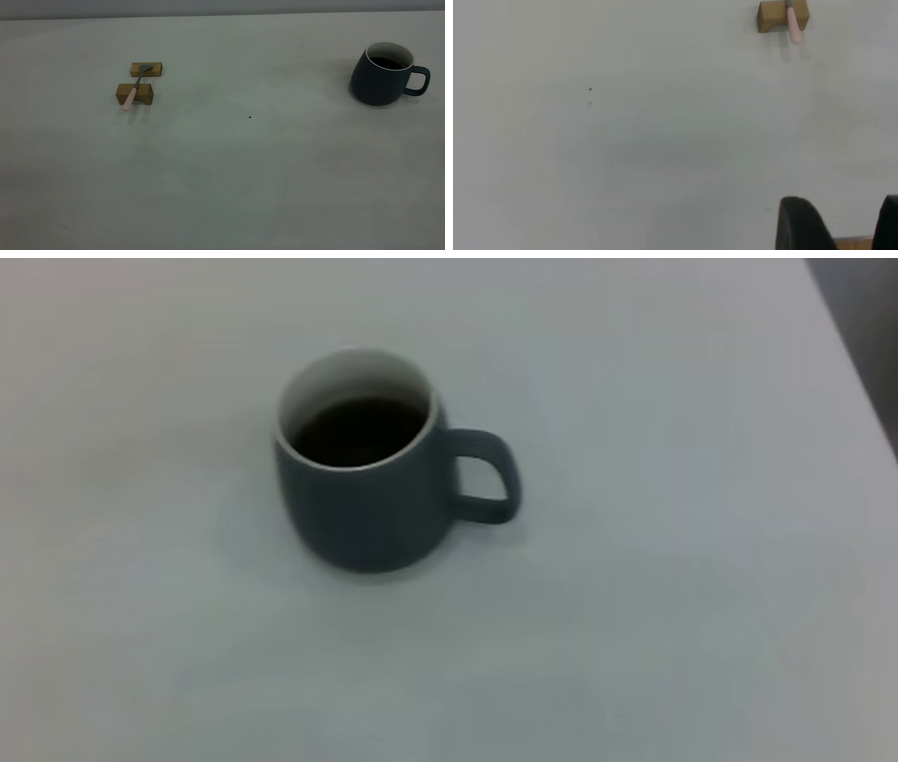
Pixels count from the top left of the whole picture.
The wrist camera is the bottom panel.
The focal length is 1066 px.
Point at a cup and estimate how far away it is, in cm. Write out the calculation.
Position in the image: (365, 494)
Opposite edges: (341, 352), (431, 552)
Apparent span = √((431 - 341)² + (552 - 352)²) = 219 px
Actual span ≈ 11.3 cm
Distance from the camera = focal length · actual span / apparent span = 1066 · 11.3 / 219 = 55.0 cm
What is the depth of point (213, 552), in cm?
58.4
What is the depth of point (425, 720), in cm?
52.4
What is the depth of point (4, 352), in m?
0.672
